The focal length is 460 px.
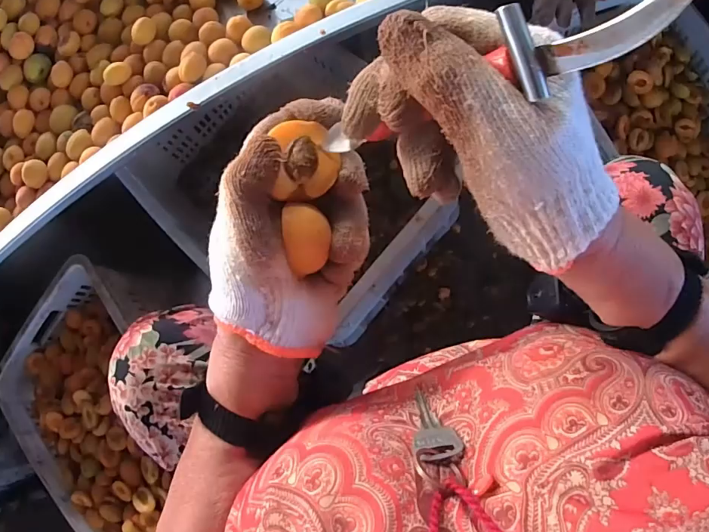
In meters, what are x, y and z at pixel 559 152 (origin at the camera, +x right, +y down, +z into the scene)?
(0.072, -0.040, 0.149)

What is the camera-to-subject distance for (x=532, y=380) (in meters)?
0.213

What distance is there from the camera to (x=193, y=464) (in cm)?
26.0

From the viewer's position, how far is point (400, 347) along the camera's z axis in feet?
2.671

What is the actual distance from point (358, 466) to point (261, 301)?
9.6 centimetres

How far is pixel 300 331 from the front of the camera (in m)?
0.253

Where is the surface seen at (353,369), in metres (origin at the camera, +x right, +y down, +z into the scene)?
(-0.004, 0.186, 0.821)

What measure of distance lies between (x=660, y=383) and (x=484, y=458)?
0.317 feet

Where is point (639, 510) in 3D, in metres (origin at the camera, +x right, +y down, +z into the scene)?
(0.109, 0.100, 0.139)

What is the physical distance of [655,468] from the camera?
15.2 centimetres

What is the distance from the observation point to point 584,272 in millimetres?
178

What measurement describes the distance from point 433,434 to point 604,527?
107mm

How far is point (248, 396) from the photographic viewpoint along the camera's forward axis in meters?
0.249

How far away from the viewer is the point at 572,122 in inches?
5.87

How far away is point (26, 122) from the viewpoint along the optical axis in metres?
0.499
